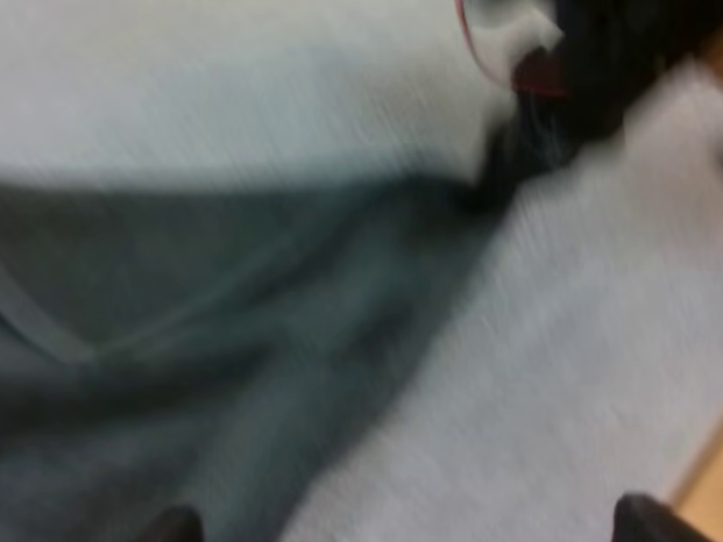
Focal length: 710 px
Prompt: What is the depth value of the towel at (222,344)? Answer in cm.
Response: 33.0cm.

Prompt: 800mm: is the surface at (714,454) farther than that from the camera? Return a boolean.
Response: False

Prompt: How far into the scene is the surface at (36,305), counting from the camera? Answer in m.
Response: 0.318m.

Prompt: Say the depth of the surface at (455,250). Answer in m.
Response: 0.386m.

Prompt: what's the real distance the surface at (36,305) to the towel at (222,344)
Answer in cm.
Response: 8.2cm.

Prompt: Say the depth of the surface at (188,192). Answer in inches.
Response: 14.2in.

